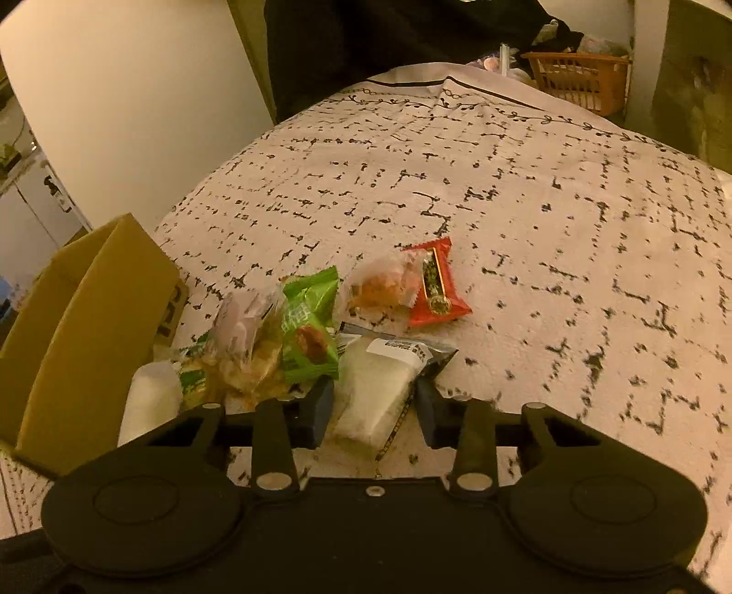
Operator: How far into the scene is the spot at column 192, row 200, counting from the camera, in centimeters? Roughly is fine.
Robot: About 38 centimeters
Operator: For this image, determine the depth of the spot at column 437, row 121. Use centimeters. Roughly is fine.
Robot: About 34 centimeters
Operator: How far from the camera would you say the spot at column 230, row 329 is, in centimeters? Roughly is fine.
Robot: About 17 centimeters
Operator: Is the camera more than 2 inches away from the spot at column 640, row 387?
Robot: Yes
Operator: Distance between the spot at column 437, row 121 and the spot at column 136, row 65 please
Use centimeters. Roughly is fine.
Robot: About 122 centimeters
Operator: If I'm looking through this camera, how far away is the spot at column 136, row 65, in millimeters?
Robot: About 771 millimeters
